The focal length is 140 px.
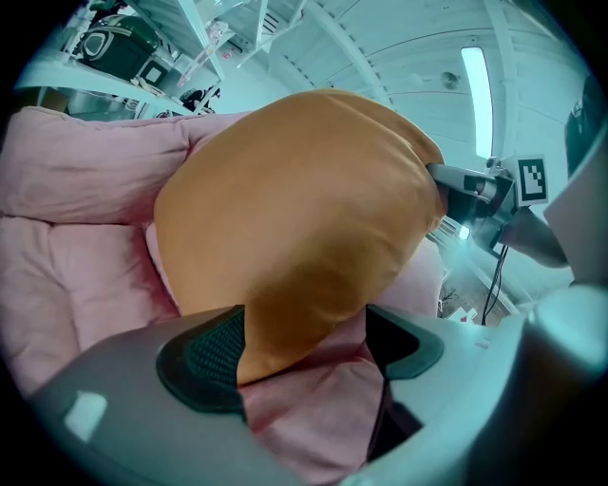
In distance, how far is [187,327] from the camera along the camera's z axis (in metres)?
0.042

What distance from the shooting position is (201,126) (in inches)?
8.62

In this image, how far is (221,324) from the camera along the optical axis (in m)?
0.053

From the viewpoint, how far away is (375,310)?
0.070 m

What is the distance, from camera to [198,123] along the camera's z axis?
0.216 meters

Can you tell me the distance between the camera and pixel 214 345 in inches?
1.82
